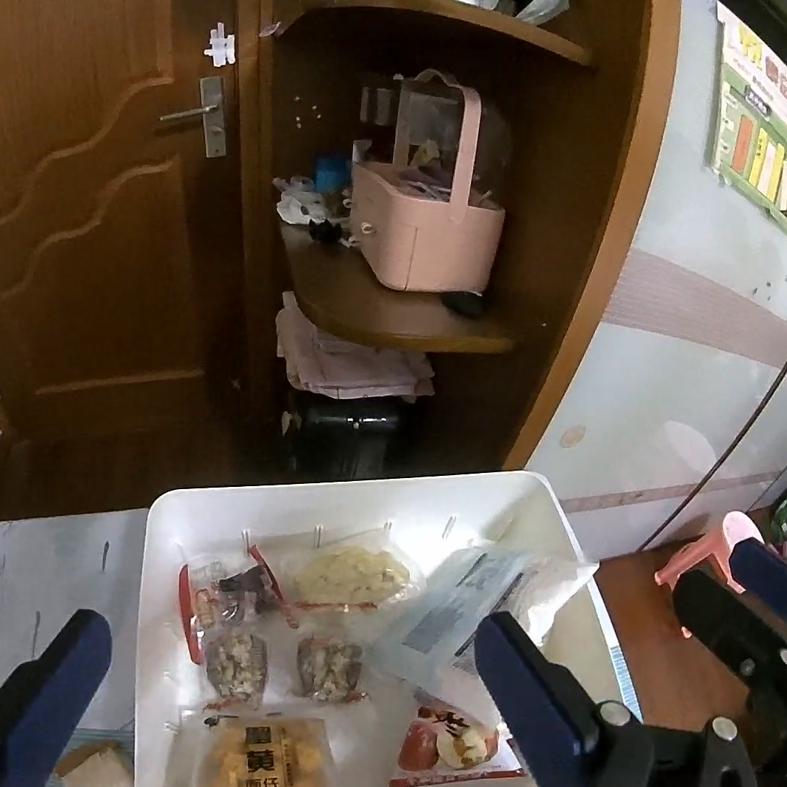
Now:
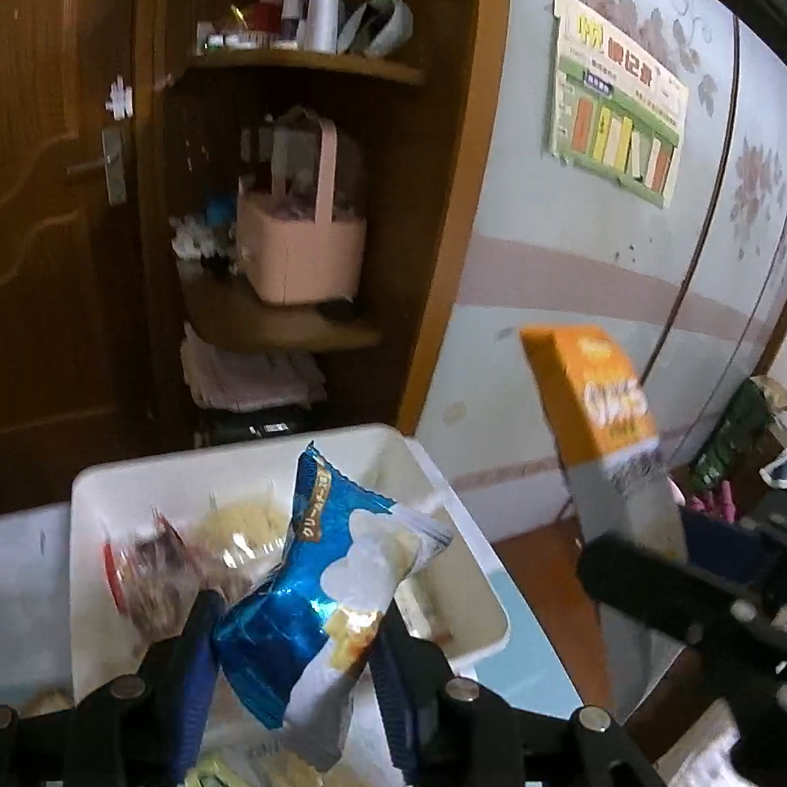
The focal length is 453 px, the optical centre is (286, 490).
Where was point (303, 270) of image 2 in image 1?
[431, 256]
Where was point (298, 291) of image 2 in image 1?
[423, 279]
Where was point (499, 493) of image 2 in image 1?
[592, 518]
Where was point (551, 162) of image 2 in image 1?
[710, 178]
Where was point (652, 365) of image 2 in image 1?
[763, 407]
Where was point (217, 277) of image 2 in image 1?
[326, 248]
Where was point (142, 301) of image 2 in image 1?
[237, 265]
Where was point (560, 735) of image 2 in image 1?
on the gripper
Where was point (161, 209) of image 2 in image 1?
[265, 168]
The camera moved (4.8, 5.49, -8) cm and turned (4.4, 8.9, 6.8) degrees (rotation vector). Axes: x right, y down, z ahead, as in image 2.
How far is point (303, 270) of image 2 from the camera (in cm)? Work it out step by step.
In image 1: (431, 256)
Lens distortion: too large to triangulate
Estimated depth ≈ 66.6 cm
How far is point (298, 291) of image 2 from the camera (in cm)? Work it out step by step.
In image 1: (423, 279)
Lens distortion: too large to triangulate
Estimated depth ≈ 69.5 cm
